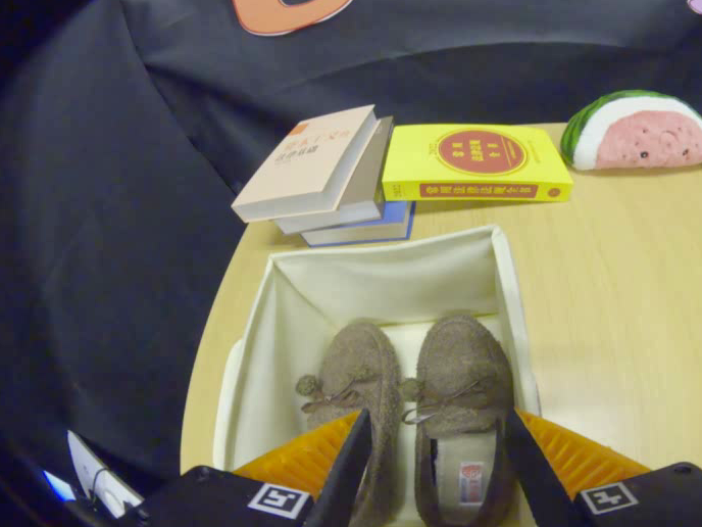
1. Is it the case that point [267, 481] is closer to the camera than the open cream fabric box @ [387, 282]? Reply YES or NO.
YES
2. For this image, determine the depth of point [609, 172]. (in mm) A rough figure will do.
Depth: 397 mm.
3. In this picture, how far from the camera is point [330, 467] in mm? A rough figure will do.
I'd say 94 mm.
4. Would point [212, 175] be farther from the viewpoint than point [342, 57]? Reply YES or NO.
YES
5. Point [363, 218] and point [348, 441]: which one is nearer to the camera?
Point [348, 441] is in front.
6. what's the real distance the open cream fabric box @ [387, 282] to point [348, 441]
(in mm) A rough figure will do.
178 mm or so.
